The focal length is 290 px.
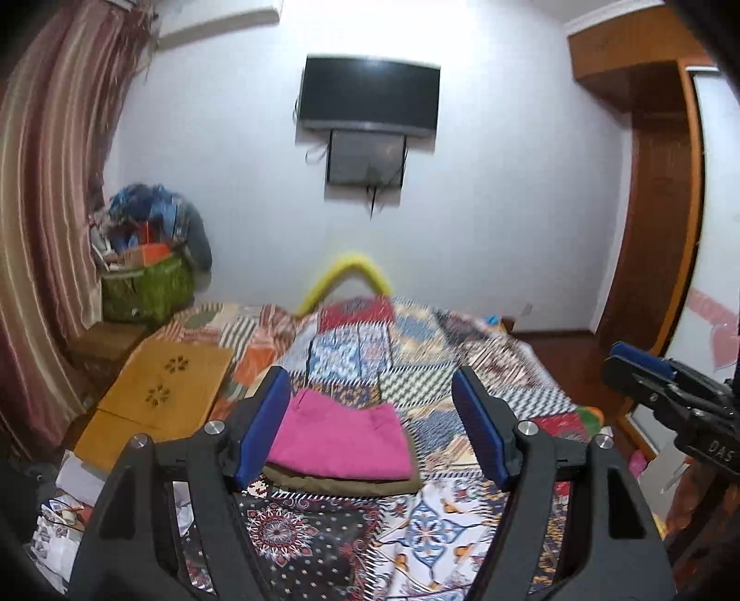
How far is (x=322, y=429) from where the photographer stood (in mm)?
434

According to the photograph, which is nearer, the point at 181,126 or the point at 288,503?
the point at 288,503

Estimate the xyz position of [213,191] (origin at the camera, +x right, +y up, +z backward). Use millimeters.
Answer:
(-894, 602, -1351)

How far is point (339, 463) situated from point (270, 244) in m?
1.359

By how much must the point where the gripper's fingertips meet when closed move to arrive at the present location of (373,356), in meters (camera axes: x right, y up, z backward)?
(0.005, -0.116, -0.597)

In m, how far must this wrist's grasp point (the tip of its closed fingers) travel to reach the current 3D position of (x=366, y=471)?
0.337

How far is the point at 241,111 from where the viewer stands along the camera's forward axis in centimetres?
119.7

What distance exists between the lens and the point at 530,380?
0.622 m

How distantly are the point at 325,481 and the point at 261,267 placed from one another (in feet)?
4.560

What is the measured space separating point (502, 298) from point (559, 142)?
1.174m

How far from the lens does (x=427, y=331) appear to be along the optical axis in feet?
2.707

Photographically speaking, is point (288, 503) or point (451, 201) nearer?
point (288, 503)

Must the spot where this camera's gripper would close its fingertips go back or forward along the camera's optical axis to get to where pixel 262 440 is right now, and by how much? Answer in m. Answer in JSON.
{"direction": "back", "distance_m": 0.051}

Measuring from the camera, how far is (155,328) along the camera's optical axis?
0.983 meters

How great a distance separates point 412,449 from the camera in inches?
18.56

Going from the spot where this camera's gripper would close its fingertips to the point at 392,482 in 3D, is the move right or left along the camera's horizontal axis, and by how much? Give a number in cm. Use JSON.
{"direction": "right", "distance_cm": 3.4}

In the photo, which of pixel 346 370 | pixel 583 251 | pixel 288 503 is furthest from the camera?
pixel 583 251

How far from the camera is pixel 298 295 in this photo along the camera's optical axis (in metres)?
1.644

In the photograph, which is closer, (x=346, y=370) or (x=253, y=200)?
(x=346, y=370)

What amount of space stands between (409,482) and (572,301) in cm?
215.0

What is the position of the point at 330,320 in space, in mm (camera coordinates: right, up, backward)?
(-127, -69, -878)

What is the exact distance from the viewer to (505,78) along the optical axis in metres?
1.198

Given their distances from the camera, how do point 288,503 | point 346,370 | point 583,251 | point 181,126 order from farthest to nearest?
point 583,251
point 181,126
point 346,370
point 288,503

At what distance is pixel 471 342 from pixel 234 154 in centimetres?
147.9

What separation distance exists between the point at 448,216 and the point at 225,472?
163.4 cm

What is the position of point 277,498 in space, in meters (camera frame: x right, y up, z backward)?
(-0.150, -0.321, -0.353)

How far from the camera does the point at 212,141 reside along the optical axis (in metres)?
1.240
